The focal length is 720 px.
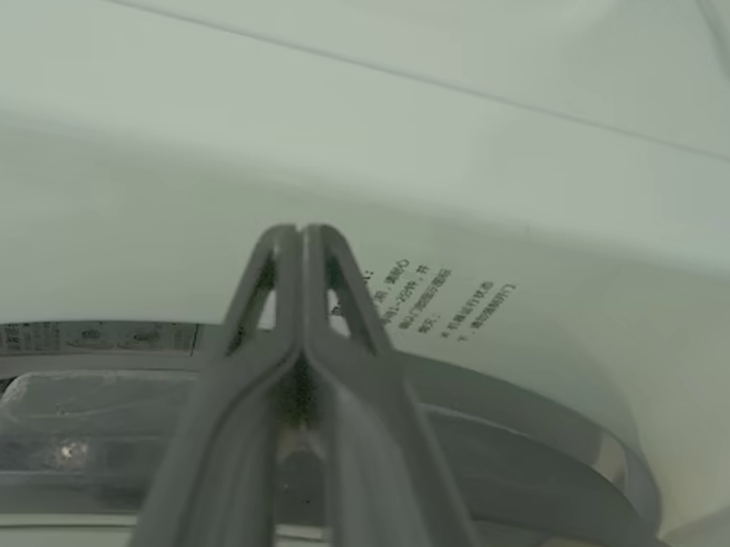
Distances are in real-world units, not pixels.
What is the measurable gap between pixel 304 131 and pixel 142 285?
55 millimetres

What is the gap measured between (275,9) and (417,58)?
0.126 ft

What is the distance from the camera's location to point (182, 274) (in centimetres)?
16.8

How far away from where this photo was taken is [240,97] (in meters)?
0.149

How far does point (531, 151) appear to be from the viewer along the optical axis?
18.0 centimetres

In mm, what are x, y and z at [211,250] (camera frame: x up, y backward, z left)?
(5, -162, 35)

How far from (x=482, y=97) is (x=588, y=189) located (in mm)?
34

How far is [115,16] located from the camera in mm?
144

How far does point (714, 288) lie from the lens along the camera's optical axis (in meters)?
0.193

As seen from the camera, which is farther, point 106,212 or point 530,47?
point 530,47

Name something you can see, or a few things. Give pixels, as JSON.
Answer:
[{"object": "printed sticker", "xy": [436, 299]}]

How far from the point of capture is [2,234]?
0.155m

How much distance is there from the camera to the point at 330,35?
0.547 ft

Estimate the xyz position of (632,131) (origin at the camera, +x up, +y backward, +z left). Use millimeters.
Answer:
(39, -203, -73)

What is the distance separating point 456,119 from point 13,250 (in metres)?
0.110

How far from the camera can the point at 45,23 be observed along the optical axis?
0.450ft
